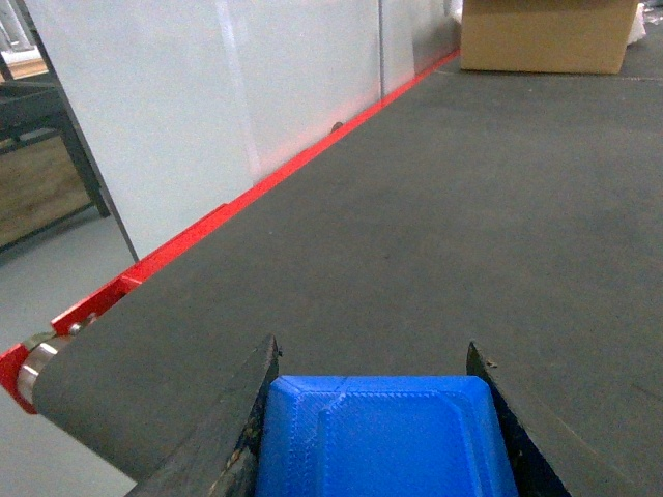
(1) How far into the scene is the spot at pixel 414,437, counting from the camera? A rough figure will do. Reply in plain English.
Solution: The camera is separated from the spot at pixel 414,437 by 7 centimetres.
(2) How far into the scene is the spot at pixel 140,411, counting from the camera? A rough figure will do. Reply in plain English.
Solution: The camera is separated from the spot at pixel 140,411 by 38 centimetres.
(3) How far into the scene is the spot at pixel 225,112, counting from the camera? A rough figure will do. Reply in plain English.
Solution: The camera is separated from the spot at pixel 225,112 by 74 centimetres.
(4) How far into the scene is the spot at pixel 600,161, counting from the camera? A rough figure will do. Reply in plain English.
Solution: The camera is separated from the spot at pixel 600,161 by 72 centimetres.
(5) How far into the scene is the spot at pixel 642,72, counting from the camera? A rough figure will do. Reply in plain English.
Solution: The camera is separated from the spot at pixel 642,72 by 116 centimetres.
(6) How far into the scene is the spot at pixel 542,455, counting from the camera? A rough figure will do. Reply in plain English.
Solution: The camera is separated from the spot at pixel 542,455 by 6 centimetres.
